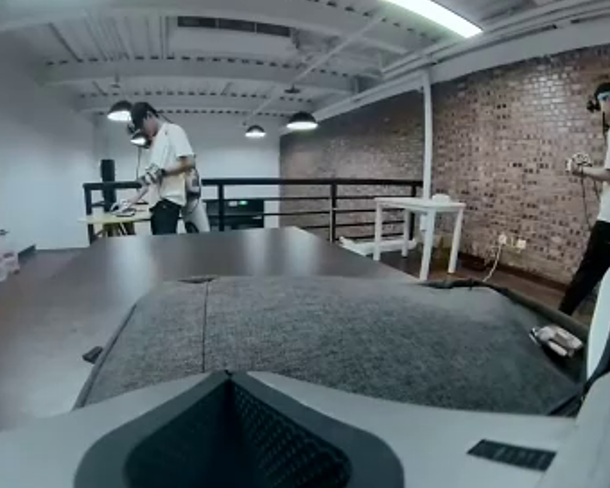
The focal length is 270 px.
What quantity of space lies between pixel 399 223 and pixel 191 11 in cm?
411.1

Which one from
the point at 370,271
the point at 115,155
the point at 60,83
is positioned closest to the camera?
the point at 370,271

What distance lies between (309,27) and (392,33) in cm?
120.8

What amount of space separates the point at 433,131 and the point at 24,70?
19.093 feet

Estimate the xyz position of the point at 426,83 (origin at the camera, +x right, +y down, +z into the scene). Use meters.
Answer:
(1.885, -2.293, 3.653)

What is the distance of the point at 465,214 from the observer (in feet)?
11.803

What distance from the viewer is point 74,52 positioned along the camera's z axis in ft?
7.949

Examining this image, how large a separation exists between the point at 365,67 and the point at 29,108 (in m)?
5.153

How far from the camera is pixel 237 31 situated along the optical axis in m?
2.517

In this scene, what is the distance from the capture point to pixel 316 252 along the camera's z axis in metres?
0.798

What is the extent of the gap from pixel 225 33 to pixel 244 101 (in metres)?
3.151

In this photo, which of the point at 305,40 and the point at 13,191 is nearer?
the point at 13,191

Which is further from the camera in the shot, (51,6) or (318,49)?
(318,49)

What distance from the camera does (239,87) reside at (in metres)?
4.986

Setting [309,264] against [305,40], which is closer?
[309,264]

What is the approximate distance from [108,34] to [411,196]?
488.3 centimetres

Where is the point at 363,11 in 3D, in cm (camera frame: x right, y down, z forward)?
(87.6, -277.5, 274.6)

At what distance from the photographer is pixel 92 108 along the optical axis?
12.962 ft

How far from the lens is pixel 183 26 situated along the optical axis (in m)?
2.283

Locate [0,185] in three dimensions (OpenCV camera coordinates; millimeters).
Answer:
(-3381, -664, 1782)

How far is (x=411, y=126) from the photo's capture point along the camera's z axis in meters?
4.178

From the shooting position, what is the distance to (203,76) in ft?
12.117

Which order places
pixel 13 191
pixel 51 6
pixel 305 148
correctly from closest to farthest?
pixel 51 6, pixel 13 191, pixel 305 148
